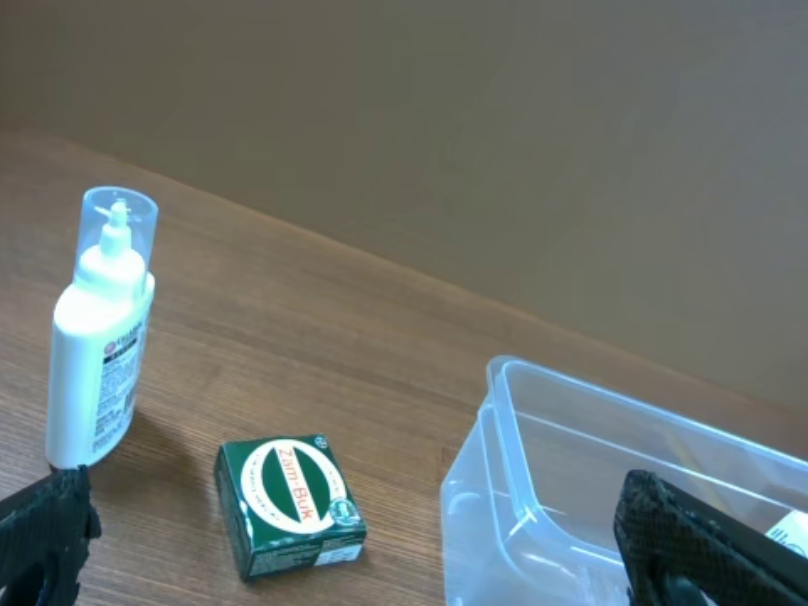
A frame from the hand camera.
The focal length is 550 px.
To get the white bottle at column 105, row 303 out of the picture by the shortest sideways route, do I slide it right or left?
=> Left
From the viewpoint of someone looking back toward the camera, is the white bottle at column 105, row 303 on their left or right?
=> Right
